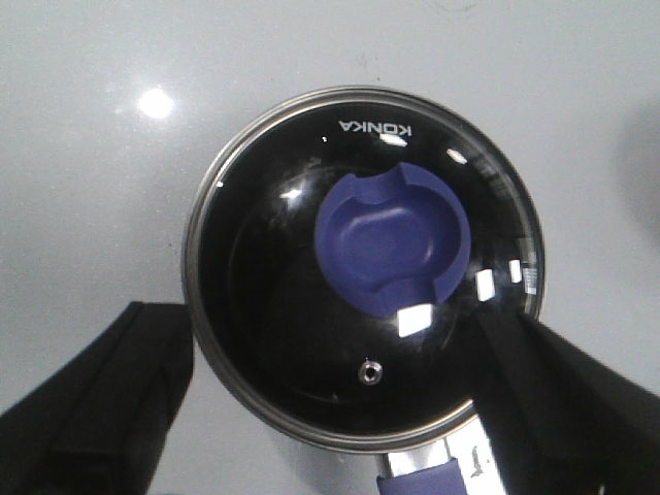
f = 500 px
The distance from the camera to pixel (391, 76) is 35.8 cm.
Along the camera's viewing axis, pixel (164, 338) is 9.3 cm out.
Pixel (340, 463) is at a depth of 30.4 cm.
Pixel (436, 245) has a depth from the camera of 19.6 cm.
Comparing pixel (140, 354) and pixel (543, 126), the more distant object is pixel (543, 126).
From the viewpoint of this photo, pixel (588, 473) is 7.3 cm away.
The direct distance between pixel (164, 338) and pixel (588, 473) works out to 7.2 cm.
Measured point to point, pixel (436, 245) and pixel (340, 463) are 17.5 cm apart.
